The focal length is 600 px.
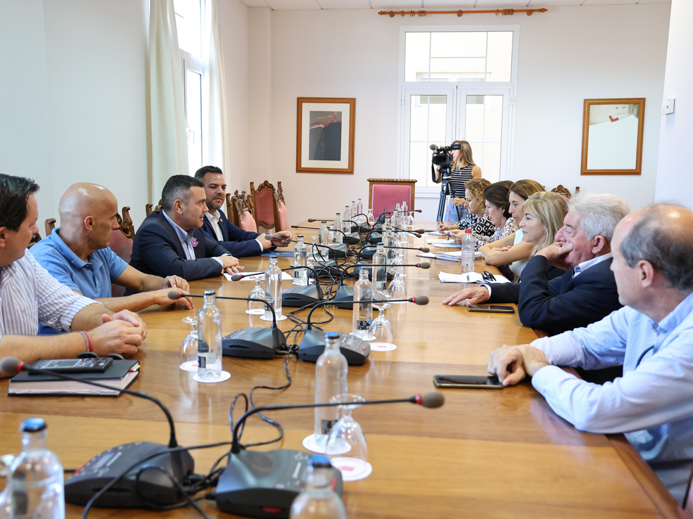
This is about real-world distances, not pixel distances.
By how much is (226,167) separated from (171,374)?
5.41 m

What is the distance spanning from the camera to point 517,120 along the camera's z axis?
7.46 metres

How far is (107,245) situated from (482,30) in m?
6.17

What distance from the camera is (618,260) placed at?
1443 mm

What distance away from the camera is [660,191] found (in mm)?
4042

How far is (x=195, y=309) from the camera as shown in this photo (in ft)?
7.29

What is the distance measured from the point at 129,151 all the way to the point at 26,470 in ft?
14.5

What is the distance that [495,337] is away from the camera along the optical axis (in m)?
1.88

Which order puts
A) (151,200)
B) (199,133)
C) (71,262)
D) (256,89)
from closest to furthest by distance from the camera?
(71,262), (151,200), (199,133), (256,89)

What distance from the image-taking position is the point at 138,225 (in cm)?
511

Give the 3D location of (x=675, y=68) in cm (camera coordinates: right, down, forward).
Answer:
(206, -120, 381)

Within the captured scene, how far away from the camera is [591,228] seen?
220 centimetres

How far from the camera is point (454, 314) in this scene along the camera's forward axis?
2.19 meters

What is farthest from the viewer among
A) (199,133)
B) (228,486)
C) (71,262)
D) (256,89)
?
(256,89)

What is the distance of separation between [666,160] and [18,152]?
3.87m

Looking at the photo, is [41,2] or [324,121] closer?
[41,2]

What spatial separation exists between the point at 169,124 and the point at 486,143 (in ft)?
13.5

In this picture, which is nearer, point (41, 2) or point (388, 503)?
point (388, 503)

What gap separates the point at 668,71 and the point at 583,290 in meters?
2.69

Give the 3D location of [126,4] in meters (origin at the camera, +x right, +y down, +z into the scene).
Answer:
(-1.69, -1.97, 4.64)

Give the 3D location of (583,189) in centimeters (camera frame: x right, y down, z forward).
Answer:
(290, -85, 743)

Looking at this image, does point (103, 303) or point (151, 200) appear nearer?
point (103, 303)

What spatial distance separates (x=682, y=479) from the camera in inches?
51.8
